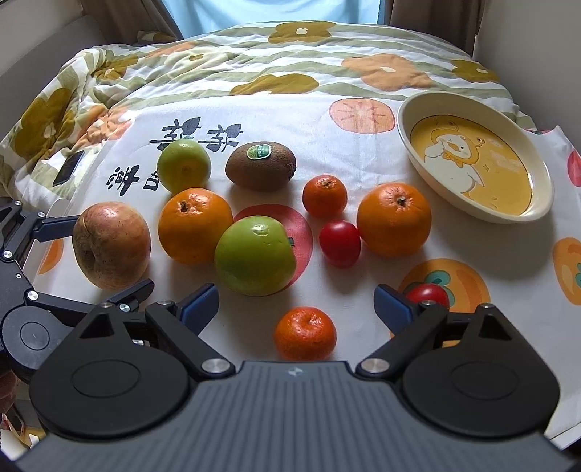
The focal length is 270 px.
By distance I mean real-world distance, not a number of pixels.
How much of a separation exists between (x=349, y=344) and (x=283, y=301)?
0.186 ft

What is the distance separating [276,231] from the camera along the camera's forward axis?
0.172 meters

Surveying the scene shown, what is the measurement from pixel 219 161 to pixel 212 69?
74.7 cm

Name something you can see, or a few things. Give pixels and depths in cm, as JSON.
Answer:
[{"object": "empty yellow duck-print dish", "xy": [476, 203], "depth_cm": 18.1}, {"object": "flowered quilt", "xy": [254, 58], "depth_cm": 83.8}, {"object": "apple", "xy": [112, 245], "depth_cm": 15.9}, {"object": "dark phone", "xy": [69, 168], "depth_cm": 60.2}, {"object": "small mandarin", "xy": [305, 333], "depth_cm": 15.0}, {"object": "white printed cloth", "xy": [327, 138], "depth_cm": 28.3}]

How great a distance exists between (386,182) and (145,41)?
5.594ft

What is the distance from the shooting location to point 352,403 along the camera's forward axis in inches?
1.75

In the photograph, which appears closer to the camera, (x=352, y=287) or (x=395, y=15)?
(x=352, y=287)

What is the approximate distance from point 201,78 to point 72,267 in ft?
2.591

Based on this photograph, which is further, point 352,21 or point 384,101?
point 352,21

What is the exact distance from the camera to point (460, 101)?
0.277 meters

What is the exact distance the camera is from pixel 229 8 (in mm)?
1145

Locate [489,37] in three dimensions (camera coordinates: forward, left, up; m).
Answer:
(0.799, -0.943, 0.896)

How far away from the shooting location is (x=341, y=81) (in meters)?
0.672

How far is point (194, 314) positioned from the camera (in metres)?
0.102

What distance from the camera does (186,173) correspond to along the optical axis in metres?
0.227

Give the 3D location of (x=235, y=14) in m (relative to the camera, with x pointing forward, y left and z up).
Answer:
(1.173, 0.334, 1.193)

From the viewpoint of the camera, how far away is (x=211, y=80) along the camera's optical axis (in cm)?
77.2

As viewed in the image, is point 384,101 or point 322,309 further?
point 384,101
